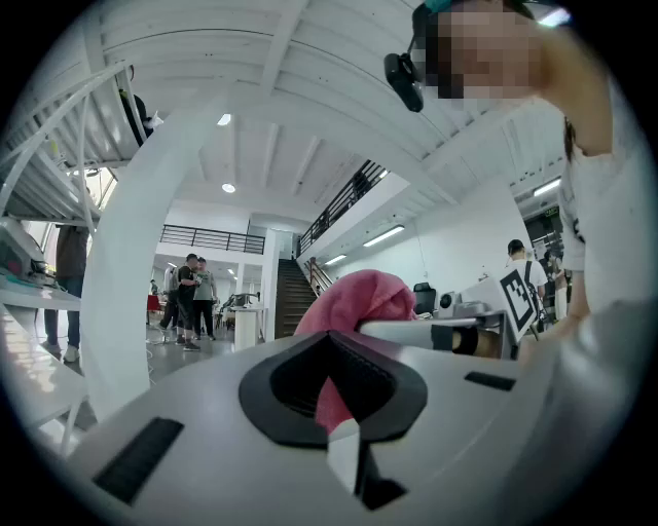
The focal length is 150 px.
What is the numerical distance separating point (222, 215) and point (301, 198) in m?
3.935

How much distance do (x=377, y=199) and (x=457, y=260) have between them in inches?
69.20

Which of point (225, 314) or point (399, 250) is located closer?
point (225, 314)

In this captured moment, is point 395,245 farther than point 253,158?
No

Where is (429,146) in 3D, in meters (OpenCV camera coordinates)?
(1.259, -1.440, 1.486)

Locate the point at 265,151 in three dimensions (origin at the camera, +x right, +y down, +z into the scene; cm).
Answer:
(-235.3, -406.7, 483.7)

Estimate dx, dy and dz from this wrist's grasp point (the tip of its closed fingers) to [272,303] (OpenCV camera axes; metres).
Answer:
(-0.886, 0.623, 2.193)

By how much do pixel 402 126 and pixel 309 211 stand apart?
271.99 inches

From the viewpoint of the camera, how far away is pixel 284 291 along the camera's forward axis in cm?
246.2

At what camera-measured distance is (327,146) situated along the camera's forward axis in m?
4.809

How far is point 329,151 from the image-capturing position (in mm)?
5018

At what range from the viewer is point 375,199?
2.491 meters

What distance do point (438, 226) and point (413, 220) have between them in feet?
2.090

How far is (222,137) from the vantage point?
372.5cm

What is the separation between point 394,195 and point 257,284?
6.090 meters

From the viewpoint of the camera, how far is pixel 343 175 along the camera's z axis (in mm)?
5930

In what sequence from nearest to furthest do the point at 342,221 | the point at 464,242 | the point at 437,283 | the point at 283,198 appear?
1. the point at 464,242
2. the point at 437,283
3. the point at 342,221
4. the point at 283,198

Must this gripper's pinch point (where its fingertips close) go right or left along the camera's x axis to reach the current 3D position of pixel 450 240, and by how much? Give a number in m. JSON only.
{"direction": "right", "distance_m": 2.205}

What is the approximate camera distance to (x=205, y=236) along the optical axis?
524.5cm

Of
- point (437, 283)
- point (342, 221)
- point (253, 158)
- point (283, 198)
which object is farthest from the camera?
point (283, 198)

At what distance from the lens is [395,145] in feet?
4.978

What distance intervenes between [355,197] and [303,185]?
421.9cm

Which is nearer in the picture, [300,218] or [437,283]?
[437,283]

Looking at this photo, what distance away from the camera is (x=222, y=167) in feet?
16.304

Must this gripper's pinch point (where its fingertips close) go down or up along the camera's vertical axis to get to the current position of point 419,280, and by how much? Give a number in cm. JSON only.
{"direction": "down", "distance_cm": 37.6}

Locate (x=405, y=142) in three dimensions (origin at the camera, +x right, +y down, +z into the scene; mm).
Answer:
(916, -1421, 1480)

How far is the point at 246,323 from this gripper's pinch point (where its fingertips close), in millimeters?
2296
